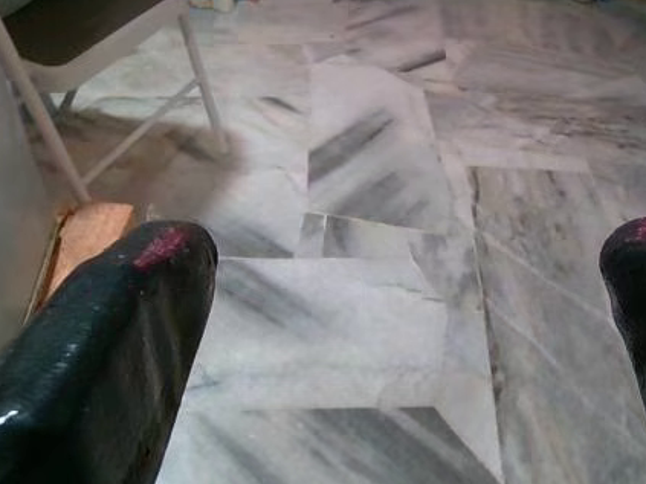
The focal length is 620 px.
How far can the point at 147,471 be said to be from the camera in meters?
0.08

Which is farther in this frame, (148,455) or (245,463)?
(245,463)

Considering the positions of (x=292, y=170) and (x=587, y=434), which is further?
(x=292, y=170)

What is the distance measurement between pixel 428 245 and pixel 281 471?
0.53 meters

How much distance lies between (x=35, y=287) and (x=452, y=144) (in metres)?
1.00

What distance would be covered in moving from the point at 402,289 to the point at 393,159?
40.3cm

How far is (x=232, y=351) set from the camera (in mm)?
1038

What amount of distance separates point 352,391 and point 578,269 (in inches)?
21.19

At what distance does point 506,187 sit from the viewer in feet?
4.55

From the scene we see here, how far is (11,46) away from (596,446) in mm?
1032

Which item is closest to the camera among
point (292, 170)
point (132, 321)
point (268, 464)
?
point (132, 321)

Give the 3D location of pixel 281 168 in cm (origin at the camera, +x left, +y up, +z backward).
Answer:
(9.1, 16.4, -139.0)

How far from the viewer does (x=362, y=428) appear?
949 millimetres

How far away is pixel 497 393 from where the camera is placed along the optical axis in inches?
39.31

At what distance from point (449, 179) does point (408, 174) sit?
9.5 centimetres

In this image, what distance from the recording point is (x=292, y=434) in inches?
37.01

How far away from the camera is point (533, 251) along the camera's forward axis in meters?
1.24

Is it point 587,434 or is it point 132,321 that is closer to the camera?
point 132,321

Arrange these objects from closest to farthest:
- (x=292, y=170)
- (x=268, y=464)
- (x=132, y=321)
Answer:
(x=132, y=321) < (x=268, y=464) < (x=292, y=170)

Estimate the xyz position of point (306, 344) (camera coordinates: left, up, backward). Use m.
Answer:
(0.027, -0.169, -1.052)

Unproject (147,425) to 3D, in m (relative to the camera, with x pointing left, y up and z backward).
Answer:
(0.021, -0.022, -0.076)

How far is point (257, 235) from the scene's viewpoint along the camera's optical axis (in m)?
1.23

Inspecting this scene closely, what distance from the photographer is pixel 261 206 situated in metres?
1.29
